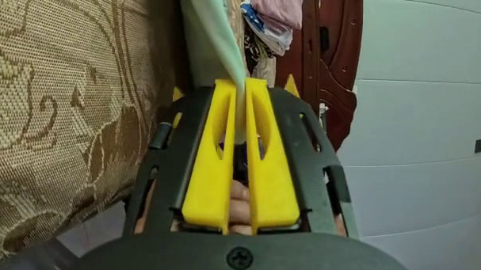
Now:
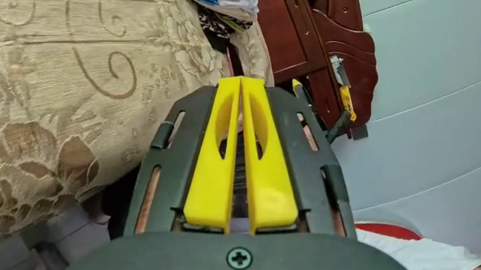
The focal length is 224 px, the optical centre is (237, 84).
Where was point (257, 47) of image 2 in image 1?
[269, 74]
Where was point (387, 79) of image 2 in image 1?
[355, 136]
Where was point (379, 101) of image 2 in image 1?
[344, 153]
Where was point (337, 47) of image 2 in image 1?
[327, 97]
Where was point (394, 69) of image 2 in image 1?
[364, 130]
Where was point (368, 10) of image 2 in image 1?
[360, 76]
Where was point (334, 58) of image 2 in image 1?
[321, 105]
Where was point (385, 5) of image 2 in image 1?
[376, 77]
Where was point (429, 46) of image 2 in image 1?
[399, 121]
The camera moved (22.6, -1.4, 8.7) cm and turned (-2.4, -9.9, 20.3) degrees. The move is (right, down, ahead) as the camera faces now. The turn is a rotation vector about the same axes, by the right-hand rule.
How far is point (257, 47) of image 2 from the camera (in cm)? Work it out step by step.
In image 1: (269, 74)
Lens distortion: small
Corrected for the turn = (269, 74) rotated by (2.4, 9.9, -20.3) degrees = (302, 46)
Disparity in x = 302 - 257 = 45 px
Pixels from centre = 302 - 237 = 65 px
Depth = (focal length * move right - pixels from centre * move ahead) / disparity = (224 * 22.6 - 65 * 8.7) / 45 = (5062.4 - 565.5) / 45 = 4496.9 / 45 = 99.9 cm
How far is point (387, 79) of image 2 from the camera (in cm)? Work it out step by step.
In image 1: (355, 136)
Lens distortion: too large to triangulate
Depth by eye ~ 119.1 cm
